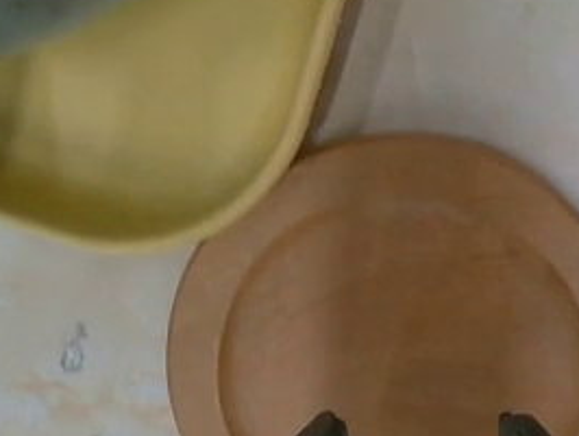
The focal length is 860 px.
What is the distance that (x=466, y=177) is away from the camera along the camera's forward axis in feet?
0.500

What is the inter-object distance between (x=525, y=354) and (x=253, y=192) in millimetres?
58

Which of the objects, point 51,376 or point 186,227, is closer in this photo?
point 186,227

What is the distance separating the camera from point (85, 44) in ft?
0.537

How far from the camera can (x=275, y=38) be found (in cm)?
15.6

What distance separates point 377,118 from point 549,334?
5.1 cm

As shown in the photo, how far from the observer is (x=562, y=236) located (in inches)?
5.92

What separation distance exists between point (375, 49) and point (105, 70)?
0.159 feet

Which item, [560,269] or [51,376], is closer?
[560,269]

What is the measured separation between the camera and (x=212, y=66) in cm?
16.0

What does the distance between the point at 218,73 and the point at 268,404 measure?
0.204 feet

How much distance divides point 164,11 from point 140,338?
2.43 inches

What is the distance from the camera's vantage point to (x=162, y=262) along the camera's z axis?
171mm

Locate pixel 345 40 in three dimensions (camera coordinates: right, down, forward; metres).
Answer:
(0.010, -0.032, 0.157)

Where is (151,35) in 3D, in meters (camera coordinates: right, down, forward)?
(-0.024, -0.032, 0.161)

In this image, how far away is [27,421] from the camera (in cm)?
18.1

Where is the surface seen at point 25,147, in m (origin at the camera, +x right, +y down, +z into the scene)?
(-0.047, -0.012, 0.169)

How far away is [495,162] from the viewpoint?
0.151 meters

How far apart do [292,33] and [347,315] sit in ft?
0.168

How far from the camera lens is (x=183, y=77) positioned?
0.161m
